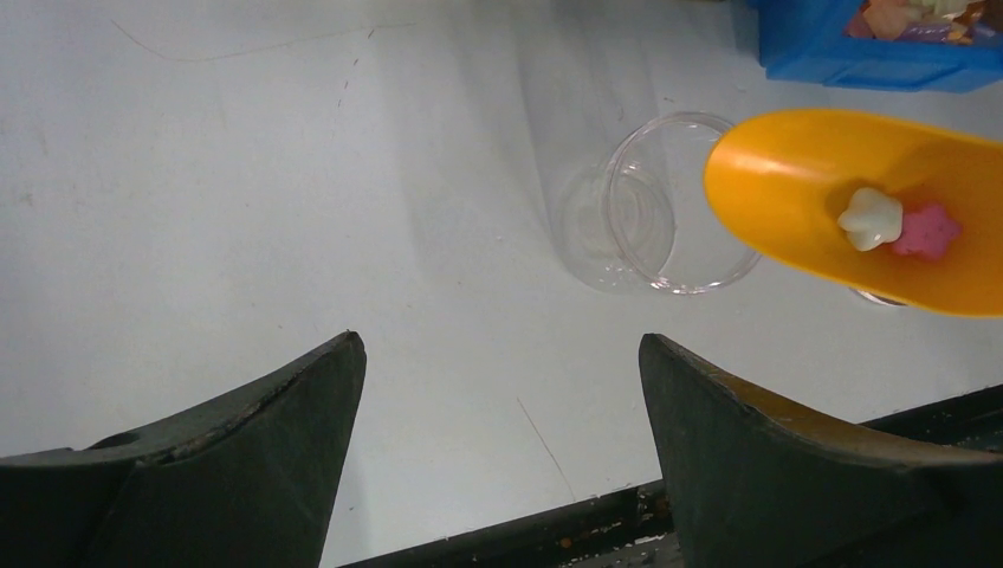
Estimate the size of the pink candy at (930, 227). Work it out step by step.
True size ~ 1.9 cm
Edges: (917, 255), (941, 205)
Size in the image = sqrt((941 - 917)**2 + (255 - 205)**2) = 55 px
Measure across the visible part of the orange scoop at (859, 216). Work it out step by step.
True size ~ 6.0 cm
Edges: (844, 283), (882, 116)
Size in the image = sqrt((882 - 844)**2 + (283 - 116)**2) = 171 px
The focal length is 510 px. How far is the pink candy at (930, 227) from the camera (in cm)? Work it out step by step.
Distance from the camera = focal length * true size / size in the image = 510 * 1.9 / 55 = 17.6 cm
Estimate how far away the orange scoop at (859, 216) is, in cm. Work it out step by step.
Distance from the camera = focal length * true size / size in the image = 510 * 6.0 / 171 = 17.9 cm
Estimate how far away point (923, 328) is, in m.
0.366
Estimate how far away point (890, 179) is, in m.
0.186
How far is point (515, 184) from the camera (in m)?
0.316
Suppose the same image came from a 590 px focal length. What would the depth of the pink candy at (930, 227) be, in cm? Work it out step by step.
Distance from the camera = focal length * true size / size in the image = 590 * 1.9 / 55 = 20.4 cm
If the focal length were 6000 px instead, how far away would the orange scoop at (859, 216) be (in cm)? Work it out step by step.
Distance from the camera = focal length * true size / size in the image = 6000 * 6.0 / 171 = 210.5 cm
